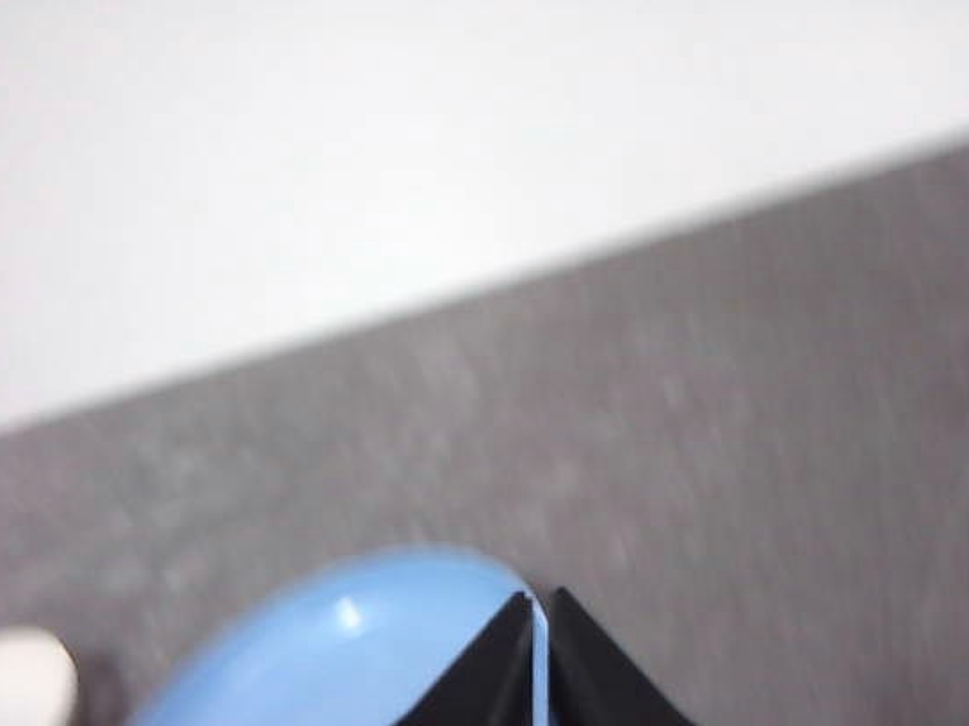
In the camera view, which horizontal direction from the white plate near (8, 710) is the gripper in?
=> Right
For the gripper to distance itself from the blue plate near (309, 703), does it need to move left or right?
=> Right
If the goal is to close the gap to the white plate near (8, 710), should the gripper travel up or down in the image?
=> Down
